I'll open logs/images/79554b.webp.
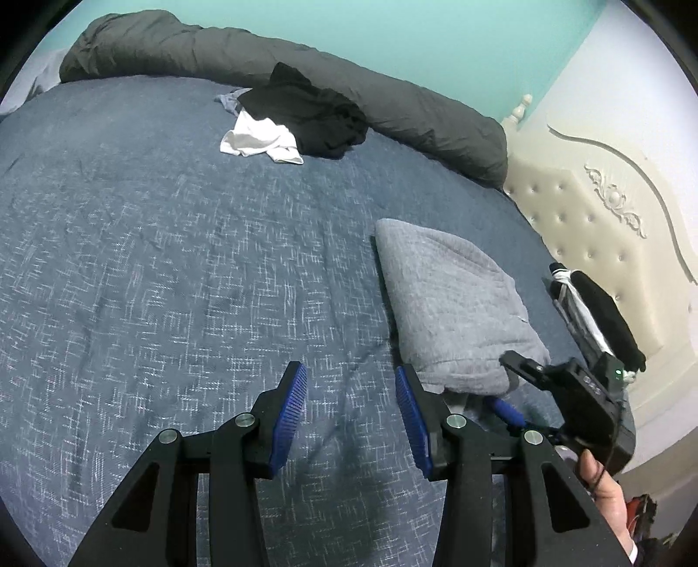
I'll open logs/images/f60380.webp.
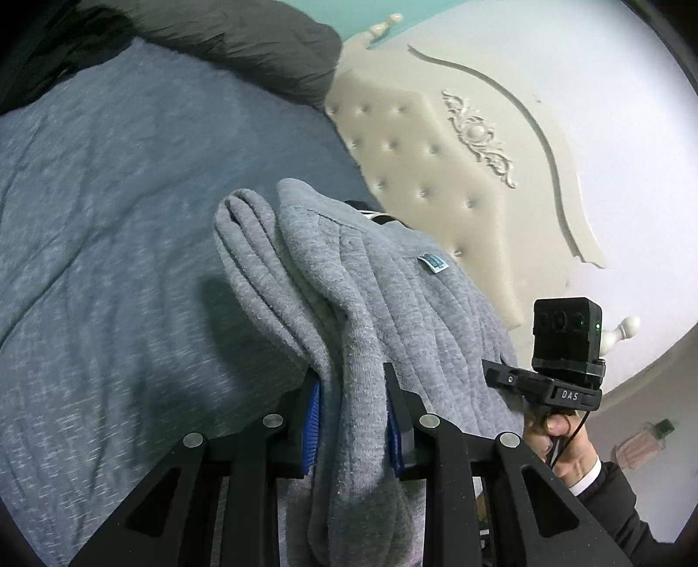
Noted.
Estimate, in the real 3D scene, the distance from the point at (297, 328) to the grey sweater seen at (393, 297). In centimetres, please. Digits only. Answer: 5.1
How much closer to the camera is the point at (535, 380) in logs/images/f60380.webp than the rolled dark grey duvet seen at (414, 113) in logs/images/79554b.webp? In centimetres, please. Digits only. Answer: 56.3
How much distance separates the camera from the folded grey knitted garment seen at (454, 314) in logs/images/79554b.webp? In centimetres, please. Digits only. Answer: 24.8
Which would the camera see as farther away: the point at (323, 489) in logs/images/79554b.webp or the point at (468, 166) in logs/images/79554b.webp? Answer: point at (468, 166) in logs/images/79554b.webp
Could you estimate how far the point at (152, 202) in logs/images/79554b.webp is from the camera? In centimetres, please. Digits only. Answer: 21.6
